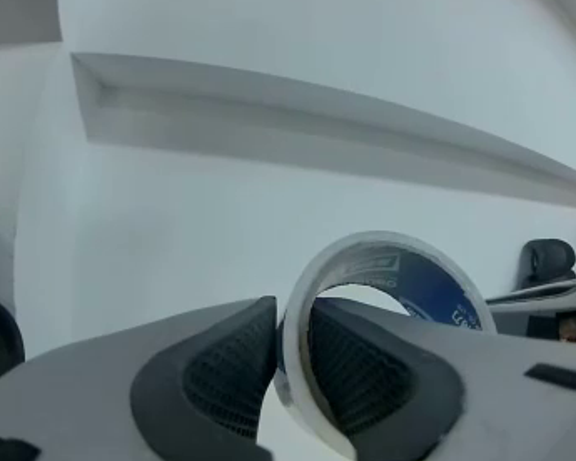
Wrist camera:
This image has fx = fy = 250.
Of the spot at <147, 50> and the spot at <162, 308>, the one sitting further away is the spot at <162, 308>.
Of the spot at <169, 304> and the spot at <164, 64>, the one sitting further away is the spot at <169, 304>.
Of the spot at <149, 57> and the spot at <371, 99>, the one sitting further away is the spot at <371, 99>.
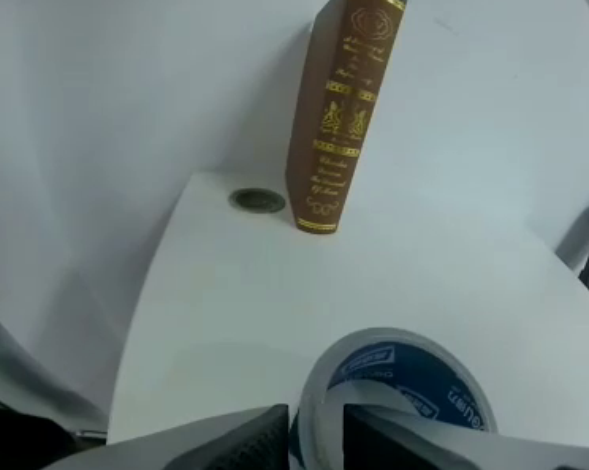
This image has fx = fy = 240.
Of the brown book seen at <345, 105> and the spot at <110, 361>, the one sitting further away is the spot at <110, 361>.
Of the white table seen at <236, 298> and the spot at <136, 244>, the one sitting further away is the spot at <136, 244>.
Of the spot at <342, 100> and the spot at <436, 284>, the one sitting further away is the spot at <436, 284>.
